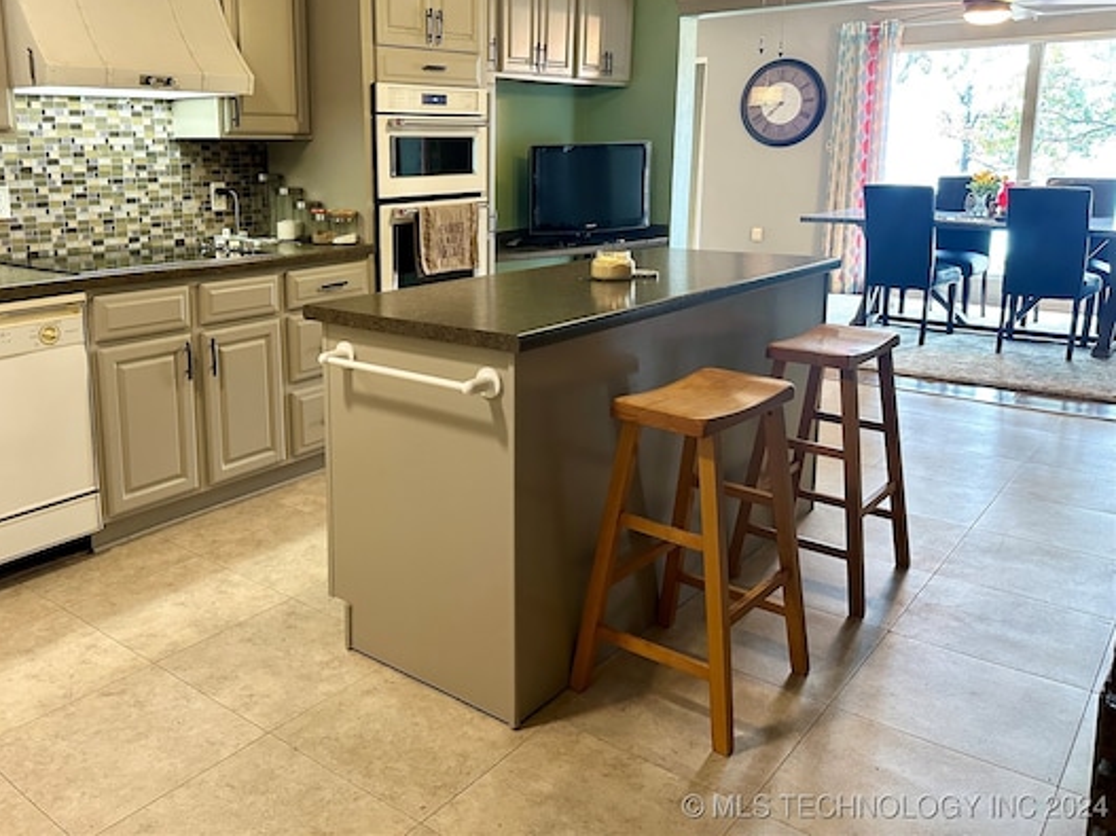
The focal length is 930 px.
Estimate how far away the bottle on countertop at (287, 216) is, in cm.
417.6
